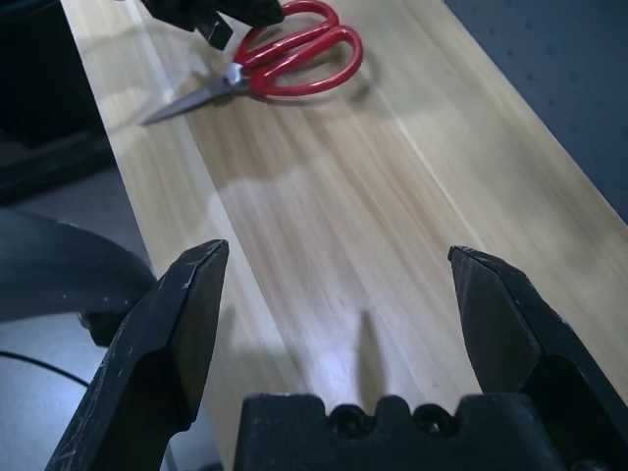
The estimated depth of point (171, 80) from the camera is 29.2 cm.
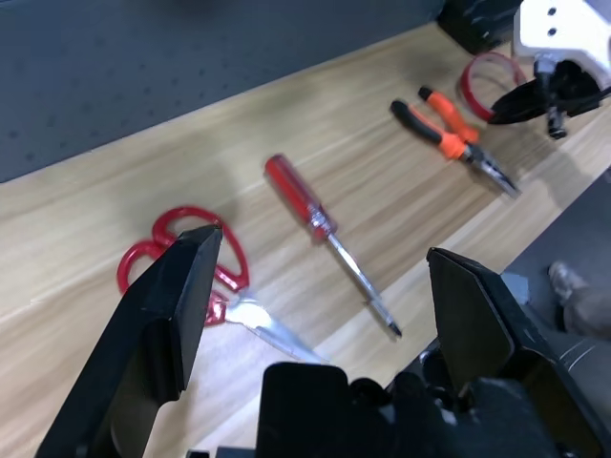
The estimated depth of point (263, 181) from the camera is 34.0 cm.
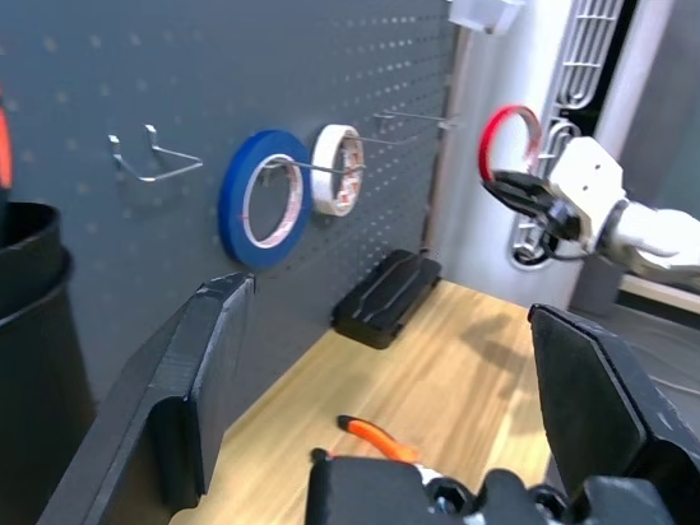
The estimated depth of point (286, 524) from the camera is 41.3 cm.
